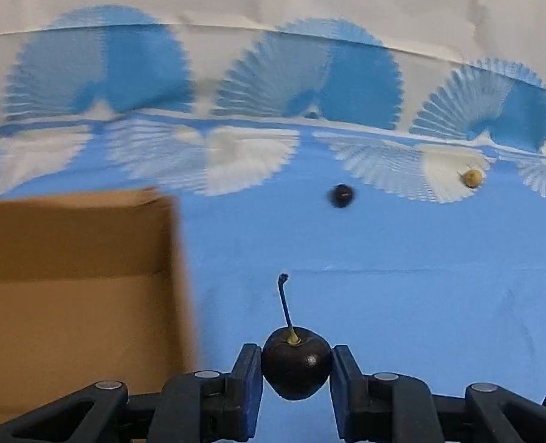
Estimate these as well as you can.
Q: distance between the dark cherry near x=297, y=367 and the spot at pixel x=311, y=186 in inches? 17.4
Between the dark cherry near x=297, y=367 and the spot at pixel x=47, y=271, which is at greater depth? spot at pixel x=47, y=271
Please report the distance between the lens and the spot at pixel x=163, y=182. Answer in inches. 21.4
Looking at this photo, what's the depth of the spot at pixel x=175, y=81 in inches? 22.6
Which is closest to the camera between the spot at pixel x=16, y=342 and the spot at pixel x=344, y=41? spot at pixel x=16, y=342
